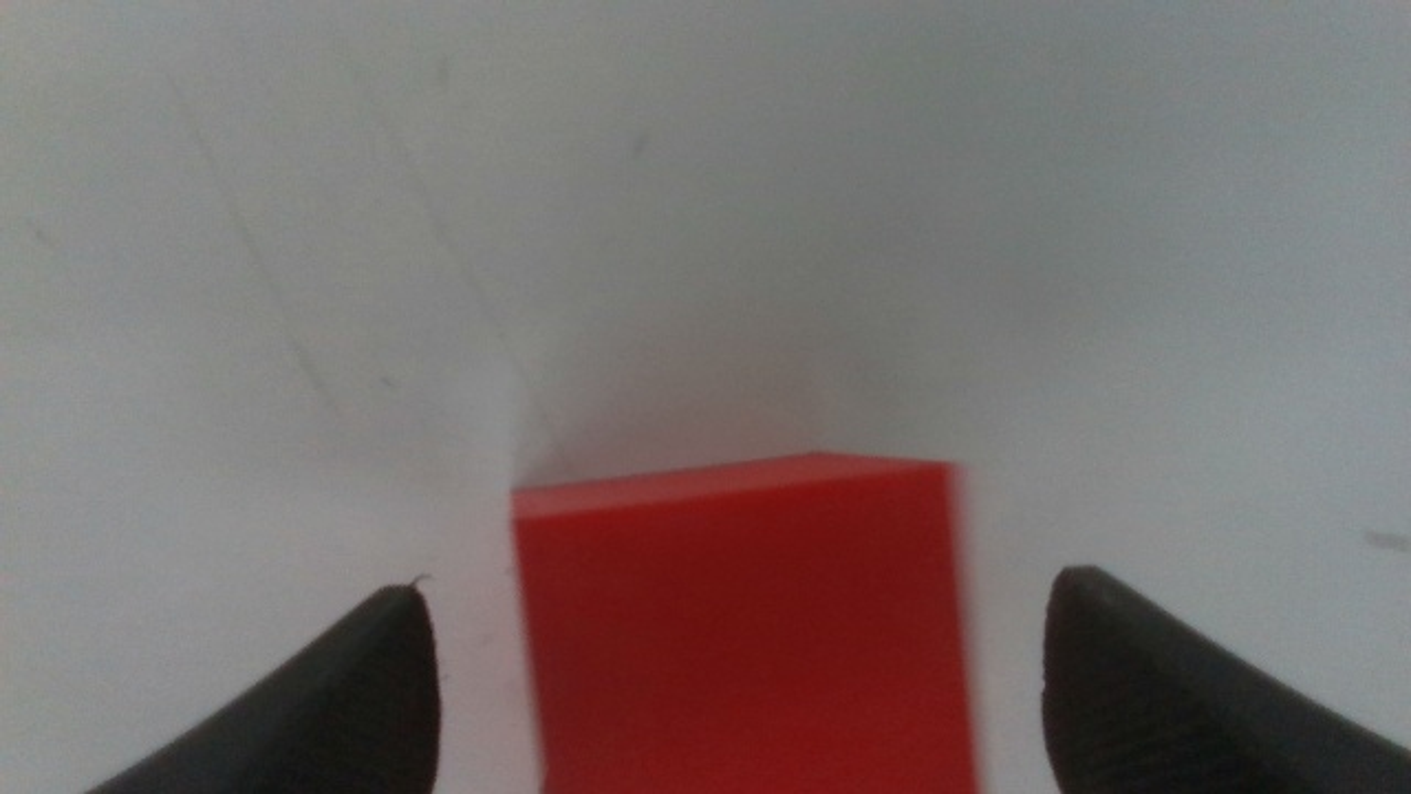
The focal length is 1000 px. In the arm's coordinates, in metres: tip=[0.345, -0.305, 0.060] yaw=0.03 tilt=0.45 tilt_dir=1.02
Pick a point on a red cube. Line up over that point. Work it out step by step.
Red cube: pixel (750, 629)
Where the gripper would land: (737, 657)
Offset right in the image ≈ 0.002 m
Offset up in the image ≈ 0.003 m
Image right, in the arm's axes = (cos(yaw), sin(yaw)) = (cos(0.03), sin(0.03)) = (1.000, 0.030)
Image up, in the arm's axes = (-sin(yaw), cos(yaw)) = (-0.030, 1.000)
Move = offset right × image right + offset up × image up = 0.002 × (1.000, 0.030) + 0.003 × (-0.030, 1.000) = (0.002, 0.003) m
New position = tip + move = (0.345, -0.305) + (0.002, 0.003) = (0.347, -0.302) m
Distance to move = √(0.002² + 0.003²) = 0.004 m
Lined up to begin with (within 0.02 m)? 0.004 < 0.02, so yes
